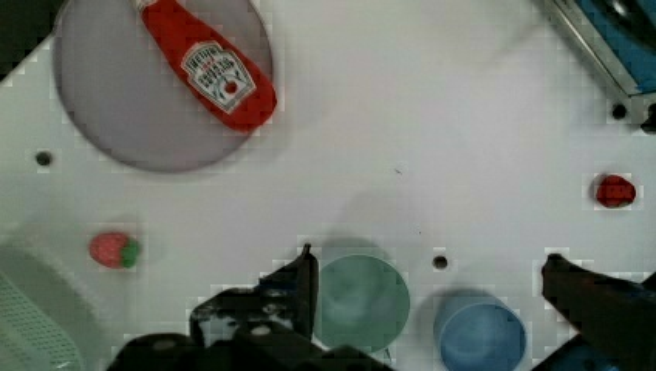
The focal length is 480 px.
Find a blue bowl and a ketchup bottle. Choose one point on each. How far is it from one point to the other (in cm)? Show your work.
Blue bowl: pixel (478, 330), depth: about 54.4 cm
Ketchup bottle: pixel (222, 76), depth: about 44.8 cm
Difference in the image plane: about 38.0 cm
Depth difference = 54.4 - 44.8 = 9.6 cm
Straight-line distance = sqrt(difference in the image plane^2 + depth difference^2) = sqrt(38.0^2 + 9.6^2) = 39.2 cm
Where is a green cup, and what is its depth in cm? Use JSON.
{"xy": [362, 308], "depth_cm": 53.3}
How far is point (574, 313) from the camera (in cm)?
15.2
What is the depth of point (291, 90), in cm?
49.9
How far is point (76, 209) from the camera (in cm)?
50.4
